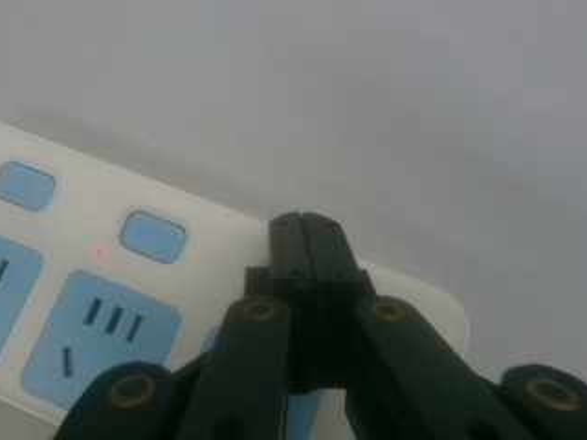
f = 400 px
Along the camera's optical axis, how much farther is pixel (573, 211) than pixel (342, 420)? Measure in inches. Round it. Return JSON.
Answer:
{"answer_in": 2}
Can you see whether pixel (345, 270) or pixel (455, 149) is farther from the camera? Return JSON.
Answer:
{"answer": "pixel (455, 149)"}
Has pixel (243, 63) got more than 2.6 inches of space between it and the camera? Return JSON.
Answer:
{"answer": true}
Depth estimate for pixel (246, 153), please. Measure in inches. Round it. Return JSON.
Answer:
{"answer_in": 6}
